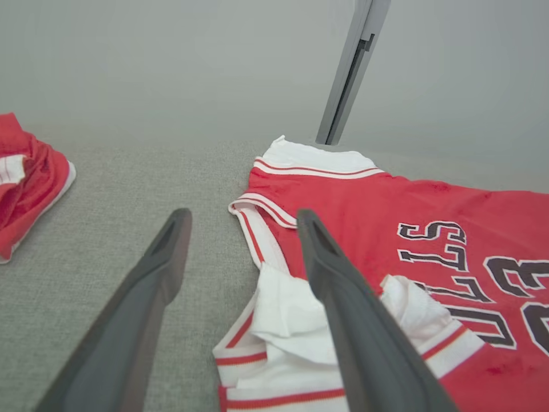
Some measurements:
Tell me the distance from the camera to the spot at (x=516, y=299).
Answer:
Approx. 0.227 m.
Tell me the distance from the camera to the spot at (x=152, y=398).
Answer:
Approx. 0.140 m.
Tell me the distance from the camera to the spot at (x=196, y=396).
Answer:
Approx. 0.144 m.
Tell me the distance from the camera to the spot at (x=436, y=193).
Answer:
Approx. 0.320 m.
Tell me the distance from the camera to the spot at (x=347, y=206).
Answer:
Approx. 0.280 m.
